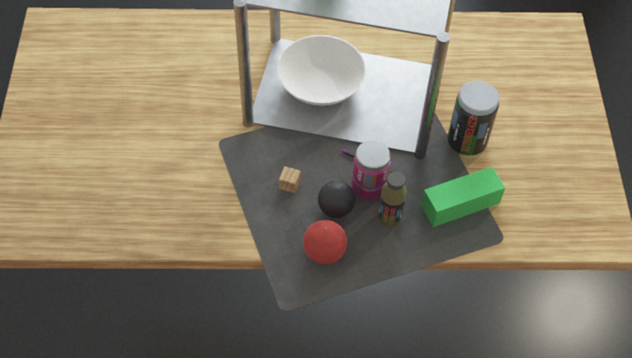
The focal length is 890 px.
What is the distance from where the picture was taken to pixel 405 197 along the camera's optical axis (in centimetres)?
152.6

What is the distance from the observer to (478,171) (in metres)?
1.60

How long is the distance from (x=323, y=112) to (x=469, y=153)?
0.29 m

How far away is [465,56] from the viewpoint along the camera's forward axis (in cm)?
182.6

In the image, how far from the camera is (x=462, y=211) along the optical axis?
1.59 metres

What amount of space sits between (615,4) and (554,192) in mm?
1788

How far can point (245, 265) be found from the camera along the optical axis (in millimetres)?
1559

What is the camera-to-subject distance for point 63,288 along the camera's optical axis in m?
2.51

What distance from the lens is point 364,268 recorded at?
60.75 inches

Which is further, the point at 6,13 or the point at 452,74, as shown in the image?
the point at 6,13

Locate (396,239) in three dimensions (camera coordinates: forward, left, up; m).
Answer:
(1.578, -0.142, -0.106)

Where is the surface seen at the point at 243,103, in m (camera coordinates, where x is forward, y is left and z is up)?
(1.652, 0.134, 0.140)

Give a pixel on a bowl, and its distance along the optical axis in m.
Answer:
[321,69], 1.783 m

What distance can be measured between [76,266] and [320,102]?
533mm

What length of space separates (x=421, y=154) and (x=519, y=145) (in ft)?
0.65

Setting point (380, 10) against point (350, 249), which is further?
point (350, 249)

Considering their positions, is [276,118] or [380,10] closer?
[380,10]

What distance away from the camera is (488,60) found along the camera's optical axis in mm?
1820
